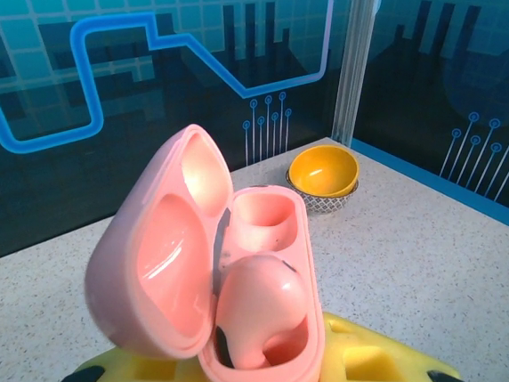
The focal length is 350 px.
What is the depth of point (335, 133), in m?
0.86
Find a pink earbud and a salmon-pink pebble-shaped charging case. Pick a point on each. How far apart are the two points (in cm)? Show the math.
Pink earbud: at (262, 298), depth ≈ 5.4 cm
Salmon-pink pebble-shaped charging case: at (154, 266), depth ≈ 5.5 cm
Offset across the image ≈ 1.8 cm
Depth offset = 5.5 - 5.4 = 0.1 cm
Total distance = √(offset across the image² + depth offset²) = √(1.8² + 0.1²) = 1.8 cm
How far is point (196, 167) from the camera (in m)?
0.08
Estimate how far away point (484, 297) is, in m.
0.45
